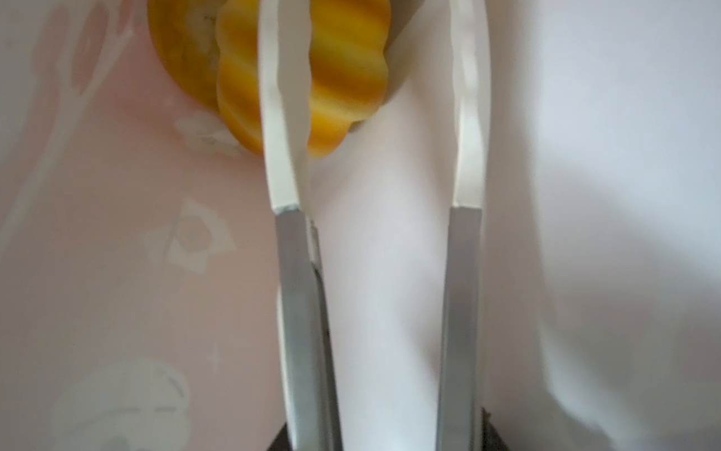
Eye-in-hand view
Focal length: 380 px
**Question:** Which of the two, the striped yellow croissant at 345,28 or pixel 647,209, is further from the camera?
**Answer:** striped yellow croissant at 345,28

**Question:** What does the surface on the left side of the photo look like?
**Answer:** pale pink with white patterns

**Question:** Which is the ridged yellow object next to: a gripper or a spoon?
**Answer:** Gripper

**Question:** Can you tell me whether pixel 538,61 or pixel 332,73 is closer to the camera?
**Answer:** pixel 538,61

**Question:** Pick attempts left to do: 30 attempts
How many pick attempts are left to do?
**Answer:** There are 30 pick attempts left to do.

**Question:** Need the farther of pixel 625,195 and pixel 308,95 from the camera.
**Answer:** pixel 308,95

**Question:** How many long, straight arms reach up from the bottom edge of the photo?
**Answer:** two

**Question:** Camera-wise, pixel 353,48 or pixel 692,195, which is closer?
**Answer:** pixel 692,195

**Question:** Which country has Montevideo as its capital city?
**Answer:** Uruguay

